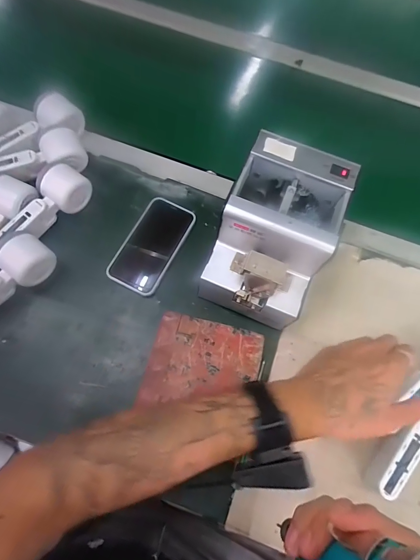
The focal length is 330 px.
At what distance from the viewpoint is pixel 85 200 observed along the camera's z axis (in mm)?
477

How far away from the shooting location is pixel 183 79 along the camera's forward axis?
1121mm

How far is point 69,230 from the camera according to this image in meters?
0.466

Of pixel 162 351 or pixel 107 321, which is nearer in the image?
pixel 162 351

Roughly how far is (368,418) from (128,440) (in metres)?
0.214

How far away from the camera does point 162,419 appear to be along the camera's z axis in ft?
0.959

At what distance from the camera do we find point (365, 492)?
0.381 metres

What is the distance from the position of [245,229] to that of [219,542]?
45.7 centimetres

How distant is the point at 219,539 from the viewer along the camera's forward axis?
481 millimetres

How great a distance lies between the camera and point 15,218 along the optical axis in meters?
0.425

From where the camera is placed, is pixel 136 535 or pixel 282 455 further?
pixel 136 535

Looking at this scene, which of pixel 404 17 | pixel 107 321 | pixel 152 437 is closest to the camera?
pixel 152 437

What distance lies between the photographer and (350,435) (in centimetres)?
29.9

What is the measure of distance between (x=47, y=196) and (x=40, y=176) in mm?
27

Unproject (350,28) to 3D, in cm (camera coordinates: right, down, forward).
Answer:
(55.1, -98.8, 130.7)

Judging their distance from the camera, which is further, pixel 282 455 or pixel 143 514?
pixel 143 514

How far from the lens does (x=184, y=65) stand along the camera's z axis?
3.599ft

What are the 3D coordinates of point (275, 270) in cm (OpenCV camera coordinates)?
(7.3, -1.0, 37.0)

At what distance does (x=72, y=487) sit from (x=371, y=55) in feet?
5.427

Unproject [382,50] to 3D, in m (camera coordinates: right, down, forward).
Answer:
(0.661, -0.878, 1.274)

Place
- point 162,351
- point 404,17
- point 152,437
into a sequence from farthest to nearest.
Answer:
point 404,17
point 162,351
point 152,437

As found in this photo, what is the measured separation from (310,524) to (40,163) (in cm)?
50.7

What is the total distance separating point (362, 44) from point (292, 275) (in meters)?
1.390
